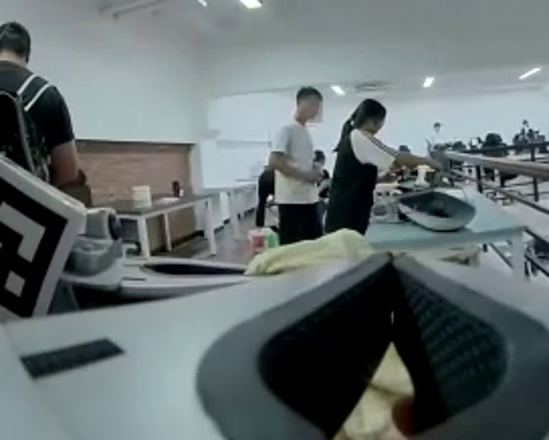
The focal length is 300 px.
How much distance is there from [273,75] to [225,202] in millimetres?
2289

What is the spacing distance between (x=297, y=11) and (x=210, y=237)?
3.185m

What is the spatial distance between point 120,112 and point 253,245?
2.128 metres

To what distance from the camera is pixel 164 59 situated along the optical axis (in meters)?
3.828

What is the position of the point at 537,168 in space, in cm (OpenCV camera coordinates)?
(117.8, -15.6, 105.2)

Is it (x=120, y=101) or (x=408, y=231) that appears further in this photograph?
(x=120, y=101)

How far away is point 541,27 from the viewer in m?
2.361

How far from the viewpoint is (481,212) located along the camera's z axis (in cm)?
140.7

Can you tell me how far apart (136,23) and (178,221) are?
2603 millimetres

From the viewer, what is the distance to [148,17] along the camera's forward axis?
11.131 feet

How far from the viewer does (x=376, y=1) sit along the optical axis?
3145 millimetres

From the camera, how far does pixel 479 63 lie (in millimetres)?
2938

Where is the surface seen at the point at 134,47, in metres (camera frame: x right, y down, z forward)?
(-1.785, -1.832, 3.351)

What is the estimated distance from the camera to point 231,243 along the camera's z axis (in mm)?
4493

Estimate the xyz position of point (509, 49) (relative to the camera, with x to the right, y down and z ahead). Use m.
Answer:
(2.940, -2.083, 2.686)

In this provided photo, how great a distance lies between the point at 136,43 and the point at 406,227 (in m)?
3.635

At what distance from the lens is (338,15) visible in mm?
3412

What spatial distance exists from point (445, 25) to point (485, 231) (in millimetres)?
3321

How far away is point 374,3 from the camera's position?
124.66 inches
